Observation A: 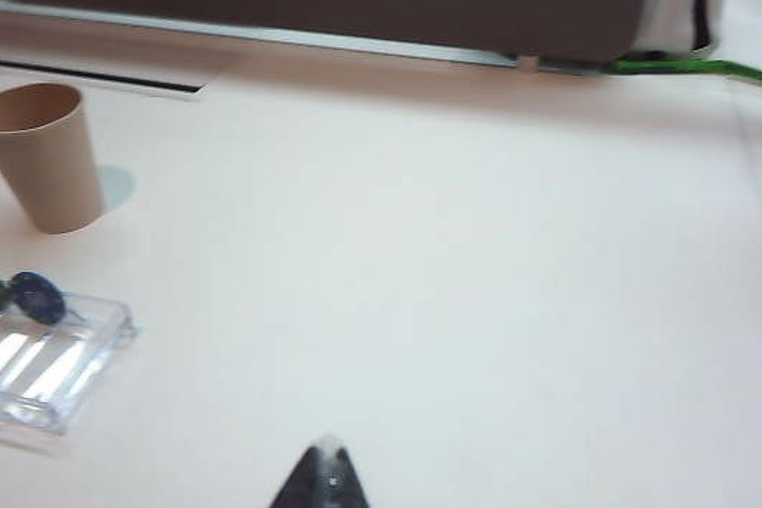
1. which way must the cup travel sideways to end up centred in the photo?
Right
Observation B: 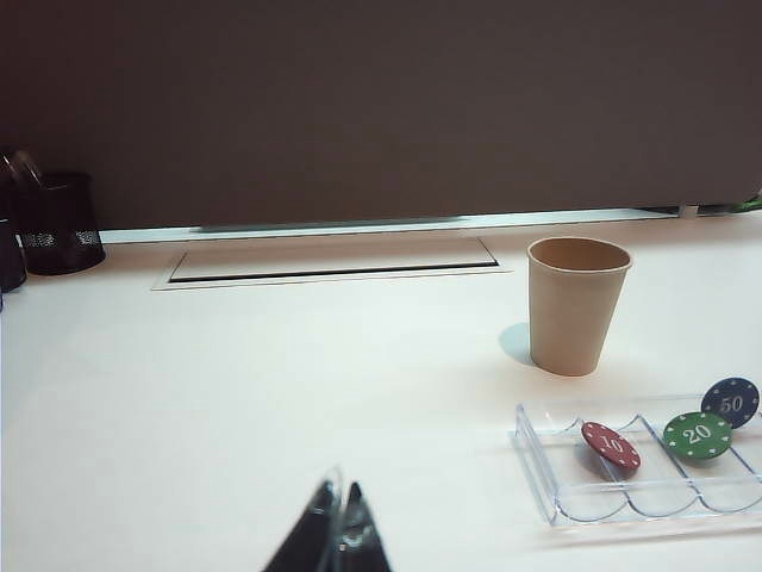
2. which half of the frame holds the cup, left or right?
Right
